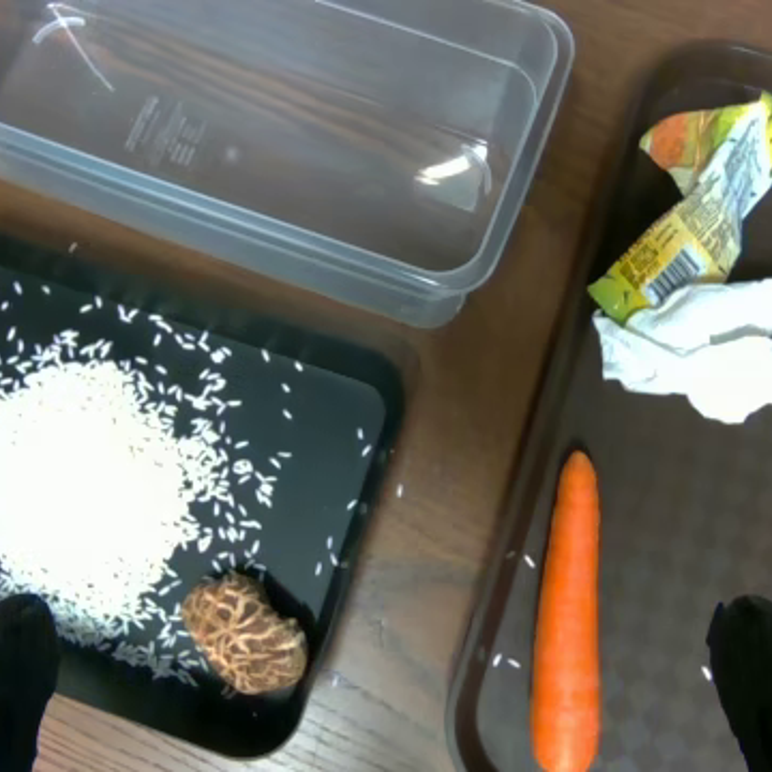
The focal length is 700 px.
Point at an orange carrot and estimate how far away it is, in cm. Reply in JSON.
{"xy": [567, 695], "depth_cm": 30.2}
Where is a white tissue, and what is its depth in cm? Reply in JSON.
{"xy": [695, 350], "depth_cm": 32.6}
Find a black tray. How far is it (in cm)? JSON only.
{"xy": [738, 502], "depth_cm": 34.2}
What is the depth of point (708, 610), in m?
0.33
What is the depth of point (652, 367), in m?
0.33
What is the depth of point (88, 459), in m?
0.35
